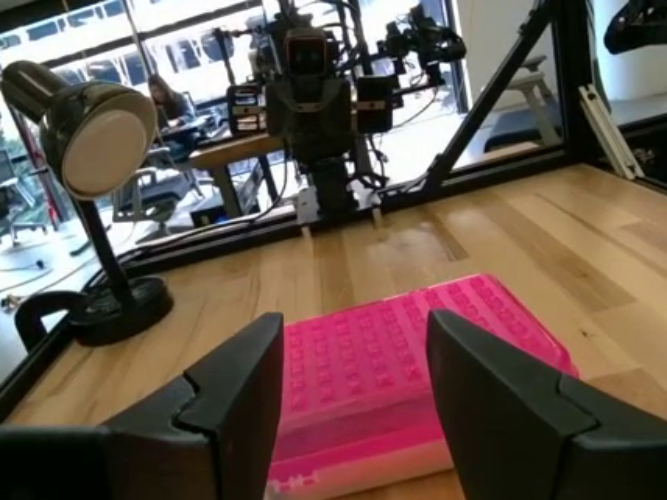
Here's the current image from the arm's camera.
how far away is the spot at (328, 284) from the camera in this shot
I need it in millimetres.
About 583 millimetres.
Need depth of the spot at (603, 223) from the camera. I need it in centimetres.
55.3 centimetres or so.
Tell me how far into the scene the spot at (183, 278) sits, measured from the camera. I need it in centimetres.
Depth: 72.3 centimetres.
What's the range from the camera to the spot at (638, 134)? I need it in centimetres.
74.6 centimetres.
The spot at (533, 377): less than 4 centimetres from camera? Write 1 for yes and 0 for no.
0
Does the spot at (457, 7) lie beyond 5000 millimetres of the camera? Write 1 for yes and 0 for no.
0
